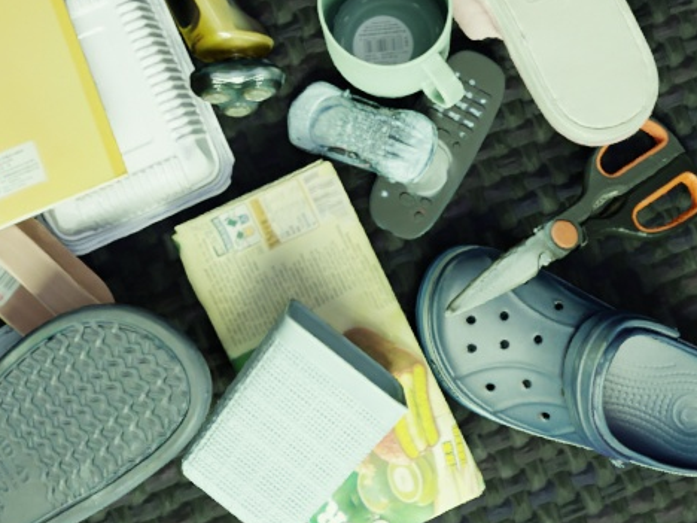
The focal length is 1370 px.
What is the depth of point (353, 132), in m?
0.892
